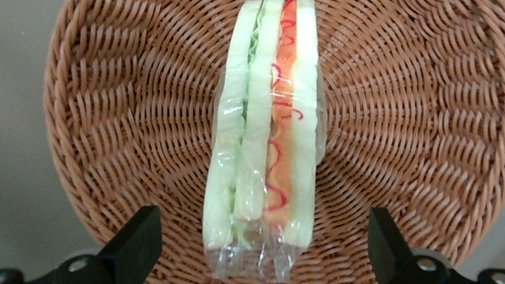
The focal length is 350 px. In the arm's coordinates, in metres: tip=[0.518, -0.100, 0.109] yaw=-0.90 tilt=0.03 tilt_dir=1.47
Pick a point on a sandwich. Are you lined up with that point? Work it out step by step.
Sandwich: pixel (268, 123)
Going straight down, the gripper lands at: (267, 213)
Error right in the picture ≈ 0.000 m
Error up in the picture ≈ 0.039 m
Picture right, in the arm's axes = (cos(yaw), sin(yaw)) = (cos(-0.90), sin(-0.90)) = (0.622, -0.783)
Picture up, in the arm's axes = (-sin(yaw), cos(yaw)) = (0.783, 0.622)
Move = error right × picture right + error up × picture up = 0.000 × (0.622, -0.783) + 0.039 × (0.783, 0.622) = (0.031, 0.024) m
Goal = tip + move = (0.518, -0.100) + (0.031, 0.024) = (0.549, -0.076) m
Distance to move = √(0.031² + 0.024²) = 0.039 m
Lined up (within 0.02 m)? 0.039 ≥ 0.02, so no
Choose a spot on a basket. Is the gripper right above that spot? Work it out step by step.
Basket: pixel (429, 60)
Going straight down, the gripper lands at: (267, 213)
Error right in the picture ≈ 0.107 m
Error up in the picture ≈ 0.066 m
Picture right, in the arm's axes = (cos(yaw), sin(yaw)) = (cos(-0.90), sin(-0.90)) = (0.622, -0.783)
Picture up, in the arm's axes = (-sin(yaw), cos(yaw)) = (0.783, 0.622)
Move = error right × picture right + error up × picture up = 0.107 × (0.622, -0.783) + 0.066 × (0.783, 0.622) = (0.118, -0.043) m
Goal = tip + move = (0.518, -0.100) + (0.118, -0.043) = (0.636, -0.143) m
Distance to move = √(0.118² + (-0.043)²) = 0.126 m
Lined up (within 0.02 m)? 0.126 ≥ 0.02, so no
